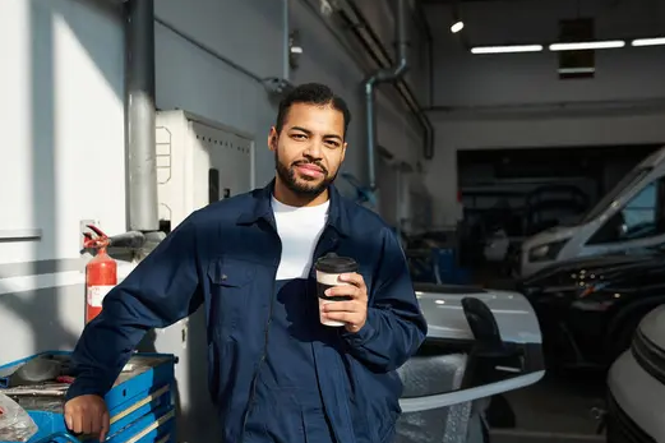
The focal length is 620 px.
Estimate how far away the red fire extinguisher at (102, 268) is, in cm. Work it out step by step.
Edges: (90, 224), (92, 319)
True size ≈ 34.2 cm
Size in pixels = √((92 - 90)² + (319 - 224)²) = 95 px
Depth = focal length · true size / size in pixels = 620 · 34.2 / 95 = 223.2 cm
